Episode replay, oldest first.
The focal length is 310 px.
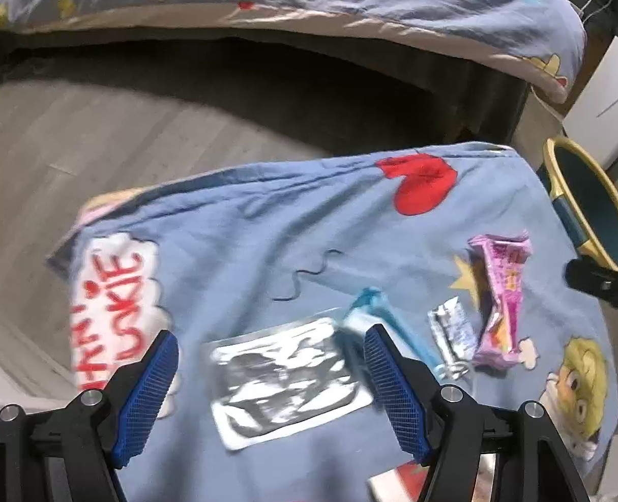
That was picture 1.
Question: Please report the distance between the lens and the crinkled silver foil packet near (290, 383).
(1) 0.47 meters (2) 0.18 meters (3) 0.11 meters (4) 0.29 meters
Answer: 2

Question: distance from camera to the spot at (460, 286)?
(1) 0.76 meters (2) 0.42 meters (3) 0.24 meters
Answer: 3

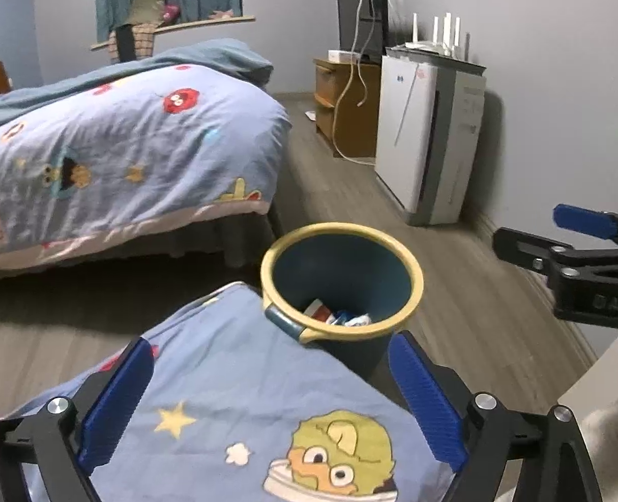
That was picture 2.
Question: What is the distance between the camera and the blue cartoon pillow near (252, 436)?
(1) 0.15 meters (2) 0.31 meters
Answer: 2

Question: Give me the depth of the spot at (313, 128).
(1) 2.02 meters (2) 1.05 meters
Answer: 1

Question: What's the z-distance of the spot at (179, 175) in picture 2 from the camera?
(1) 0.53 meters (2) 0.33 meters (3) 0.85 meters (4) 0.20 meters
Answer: 1

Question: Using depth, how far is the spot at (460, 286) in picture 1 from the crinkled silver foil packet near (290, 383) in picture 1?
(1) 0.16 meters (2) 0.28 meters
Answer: 1

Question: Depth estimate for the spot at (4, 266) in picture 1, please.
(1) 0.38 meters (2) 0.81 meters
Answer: 1

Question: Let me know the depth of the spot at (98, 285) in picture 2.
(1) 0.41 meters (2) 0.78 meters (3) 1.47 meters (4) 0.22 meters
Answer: 2

